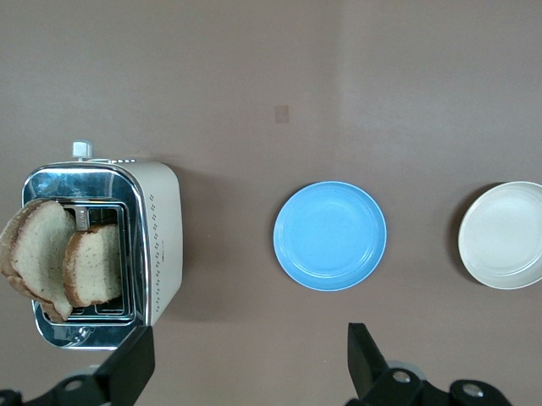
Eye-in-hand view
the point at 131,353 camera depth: 126mm
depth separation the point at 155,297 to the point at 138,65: 97mm
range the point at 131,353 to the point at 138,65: 538mm
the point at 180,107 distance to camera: 556mm
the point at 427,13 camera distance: 536mm
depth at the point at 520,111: 564mm
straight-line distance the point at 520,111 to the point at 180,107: 585mm
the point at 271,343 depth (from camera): 629mm
